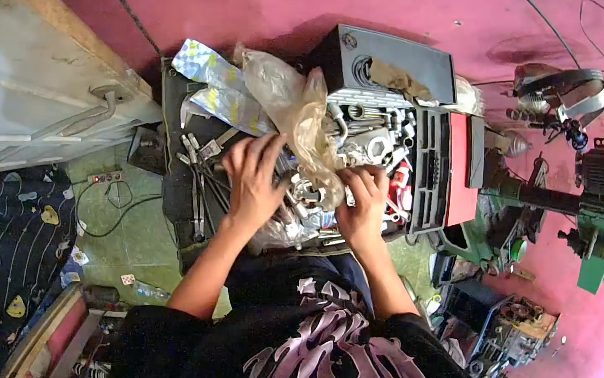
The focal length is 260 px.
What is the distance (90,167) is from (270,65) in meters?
1.25

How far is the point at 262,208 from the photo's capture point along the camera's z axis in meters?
0.40

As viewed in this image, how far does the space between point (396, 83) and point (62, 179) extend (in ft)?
5.02

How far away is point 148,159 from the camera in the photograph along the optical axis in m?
0.91

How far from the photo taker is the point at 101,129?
0.70 metres

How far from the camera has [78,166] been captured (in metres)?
1.01

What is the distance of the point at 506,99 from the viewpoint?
129.2 centimetres

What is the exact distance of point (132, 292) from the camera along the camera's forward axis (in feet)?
3.75

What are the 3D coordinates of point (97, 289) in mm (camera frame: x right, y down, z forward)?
(-1163, 584, 1067)

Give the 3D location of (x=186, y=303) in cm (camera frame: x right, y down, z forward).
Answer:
(-18.6, 18.9, 36.7)

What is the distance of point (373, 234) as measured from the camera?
39.1cm

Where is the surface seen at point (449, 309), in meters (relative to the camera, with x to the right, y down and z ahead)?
(1.339, 1.056, 1.862)

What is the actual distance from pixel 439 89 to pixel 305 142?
0.34 m

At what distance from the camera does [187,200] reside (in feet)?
1.78

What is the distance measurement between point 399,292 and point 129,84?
1.936 feet

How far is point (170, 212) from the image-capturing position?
539 millimetres
